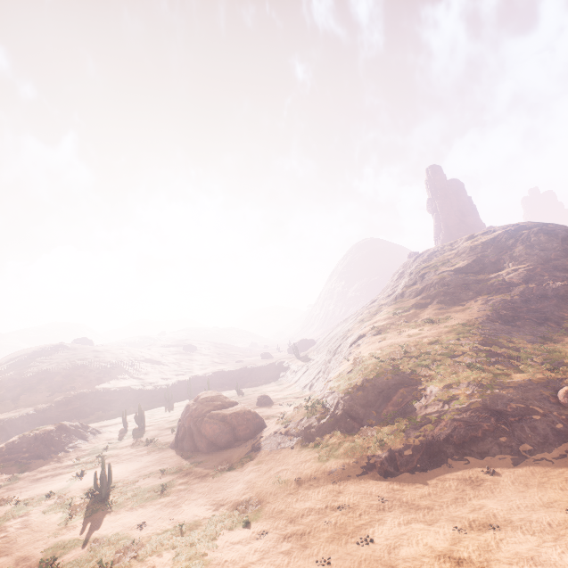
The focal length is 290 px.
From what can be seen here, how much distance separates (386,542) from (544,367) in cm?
2075

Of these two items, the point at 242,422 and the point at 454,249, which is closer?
the point at 242,422

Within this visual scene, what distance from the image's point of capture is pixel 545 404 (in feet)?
64.5

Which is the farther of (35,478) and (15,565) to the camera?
(35,478)

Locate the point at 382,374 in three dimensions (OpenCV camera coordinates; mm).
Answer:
(9270, 8558, 26620)

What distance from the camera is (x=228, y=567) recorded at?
1306 cm

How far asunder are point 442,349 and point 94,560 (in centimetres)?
3066

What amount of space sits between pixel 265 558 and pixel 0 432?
6339 centimetres

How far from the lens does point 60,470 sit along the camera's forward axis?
1204 inches

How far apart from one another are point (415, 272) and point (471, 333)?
103ft

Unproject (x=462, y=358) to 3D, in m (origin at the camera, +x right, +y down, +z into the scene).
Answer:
(16.82, 7.03, 26.81)

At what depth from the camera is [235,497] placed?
18.8 metres

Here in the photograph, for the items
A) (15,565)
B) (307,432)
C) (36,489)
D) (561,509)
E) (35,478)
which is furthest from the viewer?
(35,478)

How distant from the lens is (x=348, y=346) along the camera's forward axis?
135ft

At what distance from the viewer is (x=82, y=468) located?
2971 cm

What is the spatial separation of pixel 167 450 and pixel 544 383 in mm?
35405

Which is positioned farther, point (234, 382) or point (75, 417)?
point (234, 382)

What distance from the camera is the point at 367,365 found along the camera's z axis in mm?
28997

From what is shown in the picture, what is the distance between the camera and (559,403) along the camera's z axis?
772 inches

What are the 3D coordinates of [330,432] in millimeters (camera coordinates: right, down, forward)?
(3792, 12175, 23181)

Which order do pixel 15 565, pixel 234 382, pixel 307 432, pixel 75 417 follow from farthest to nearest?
pixel 234 382, pixel 75 417, pixel 307 432, pixel 15 565

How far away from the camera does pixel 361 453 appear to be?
1987 cm

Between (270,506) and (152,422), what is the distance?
3777 centimetres
